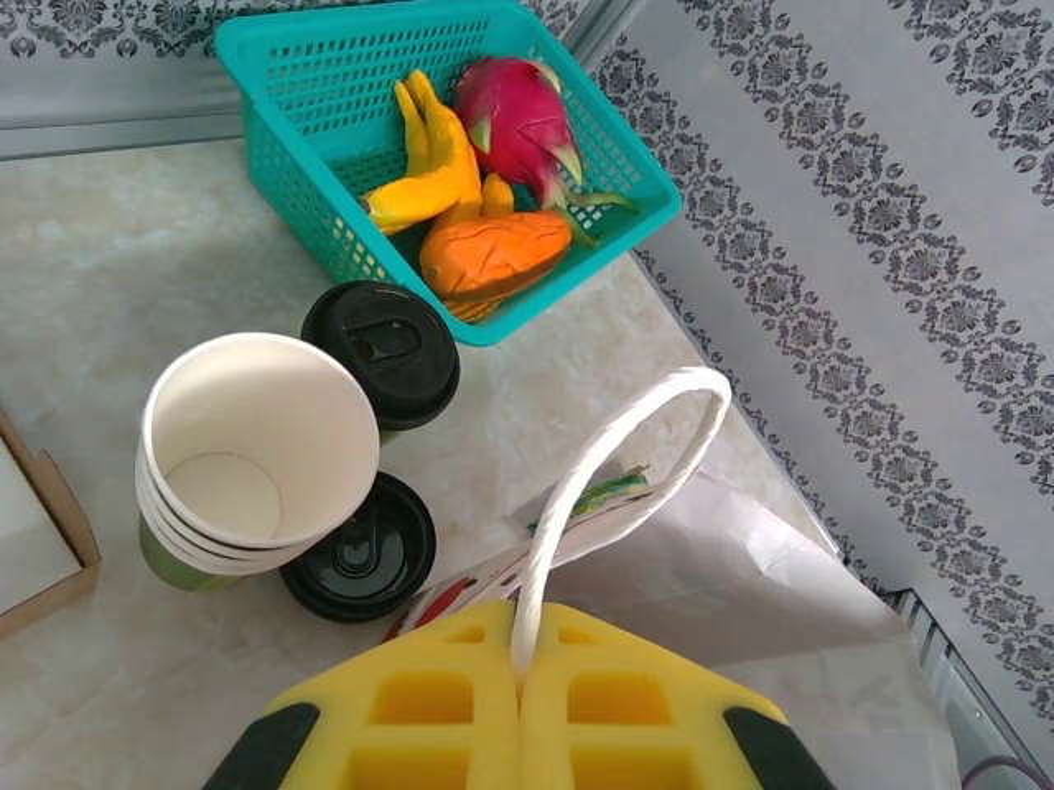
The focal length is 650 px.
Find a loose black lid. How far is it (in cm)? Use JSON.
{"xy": [354, 552], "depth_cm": 38.6}
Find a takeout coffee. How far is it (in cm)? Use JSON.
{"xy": [391, 346], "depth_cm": 34.2}
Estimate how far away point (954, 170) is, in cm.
57.1
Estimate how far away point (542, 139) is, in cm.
57.1
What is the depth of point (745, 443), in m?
0.685
